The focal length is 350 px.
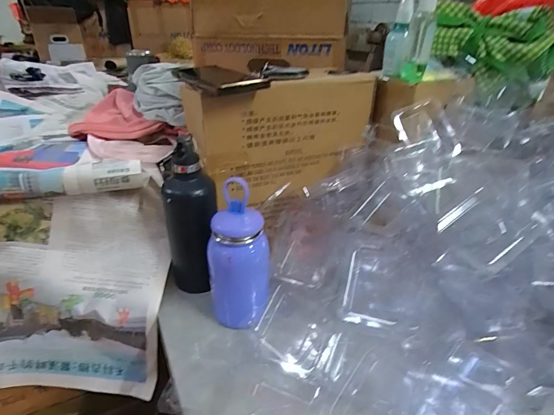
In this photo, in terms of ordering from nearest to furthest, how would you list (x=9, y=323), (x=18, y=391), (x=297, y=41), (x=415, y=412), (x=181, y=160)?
(x=415, y=412) < (x=181, y=160) < (x=9, y=323) < (x=18, y=391) < (x=297, y=41)

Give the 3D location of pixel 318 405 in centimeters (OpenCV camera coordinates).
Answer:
(4.2, 20.3, 35.6)

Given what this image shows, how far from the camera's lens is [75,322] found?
48.7cm

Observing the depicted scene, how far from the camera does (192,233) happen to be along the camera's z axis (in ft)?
1.610

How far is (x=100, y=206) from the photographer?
49.7 centimetres

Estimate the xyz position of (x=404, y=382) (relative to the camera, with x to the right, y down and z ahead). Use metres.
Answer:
(0.133, 0.183, 0.364)

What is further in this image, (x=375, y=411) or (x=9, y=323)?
(x=9, y=323)

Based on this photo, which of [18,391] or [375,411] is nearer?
[375,411]

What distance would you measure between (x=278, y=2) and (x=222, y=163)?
1.257 ft

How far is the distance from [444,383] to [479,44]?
0.509 metres

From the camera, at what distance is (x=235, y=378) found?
38.9cm

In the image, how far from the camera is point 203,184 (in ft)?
1.476

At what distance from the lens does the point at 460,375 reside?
0.361 meters

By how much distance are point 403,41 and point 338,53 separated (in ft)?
0.735

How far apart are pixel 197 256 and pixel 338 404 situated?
0.269 m

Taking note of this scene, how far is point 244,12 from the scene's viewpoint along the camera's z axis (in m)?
0.705

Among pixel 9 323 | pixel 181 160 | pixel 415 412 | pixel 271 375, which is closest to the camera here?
pixel 415 412

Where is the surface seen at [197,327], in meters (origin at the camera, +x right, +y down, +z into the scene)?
(-0.104, 0.158, 0.457)

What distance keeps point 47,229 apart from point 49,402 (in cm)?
35.3

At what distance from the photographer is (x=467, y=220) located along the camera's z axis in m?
0.419

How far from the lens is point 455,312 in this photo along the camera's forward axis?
1.304ft

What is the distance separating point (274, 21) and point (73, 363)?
0.705 m

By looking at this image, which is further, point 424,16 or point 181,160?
point 424,16
